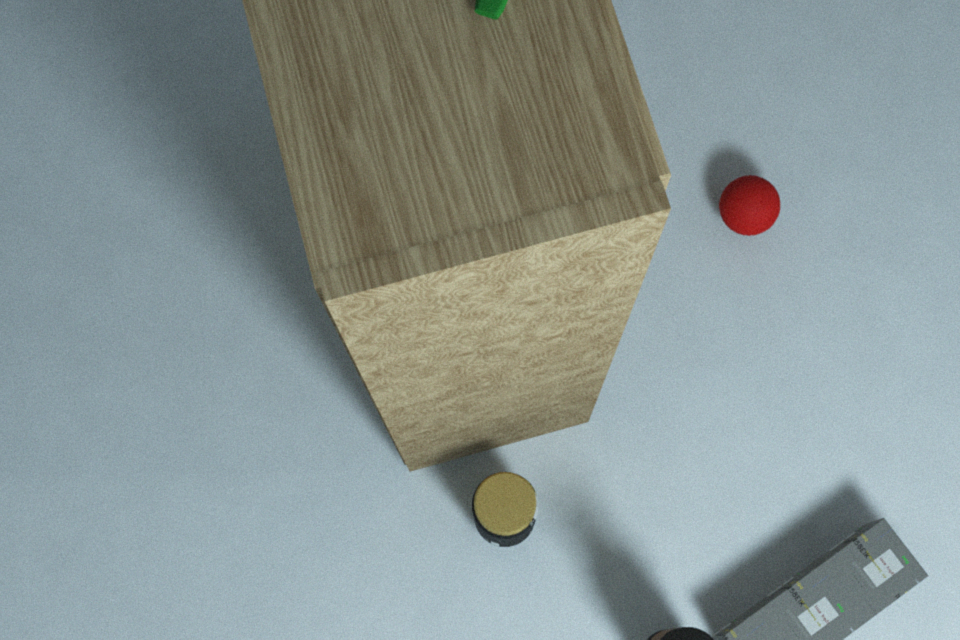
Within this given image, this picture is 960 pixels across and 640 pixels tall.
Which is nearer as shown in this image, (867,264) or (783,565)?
(783,565)

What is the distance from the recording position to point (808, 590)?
1206 millimetres

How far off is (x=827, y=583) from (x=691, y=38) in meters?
0.65

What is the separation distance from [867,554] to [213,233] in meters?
0.78

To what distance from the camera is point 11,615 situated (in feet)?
4.20

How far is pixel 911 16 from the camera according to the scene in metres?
1.45

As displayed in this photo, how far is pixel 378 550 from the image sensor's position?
1.29 meters

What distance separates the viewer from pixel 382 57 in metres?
0.71

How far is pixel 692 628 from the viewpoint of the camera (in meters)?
1.13

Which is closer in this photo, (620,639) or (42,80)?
(620,639)

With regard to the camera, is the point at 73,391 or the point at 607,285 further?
the point at 73,391

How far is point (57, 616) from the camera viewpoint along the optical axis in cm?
127.8

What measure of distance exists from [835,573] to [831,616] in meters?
0.04

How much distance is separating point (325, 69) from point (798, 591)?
0.76 meters

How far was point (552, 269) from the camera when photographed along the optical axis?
0.74 metres

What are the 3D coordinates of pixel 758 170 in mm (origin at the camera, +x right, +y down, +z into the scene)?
(319, -171, 1397)

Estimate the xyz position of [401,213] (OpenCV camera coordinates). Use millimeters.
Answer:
(-44, -60, 688)
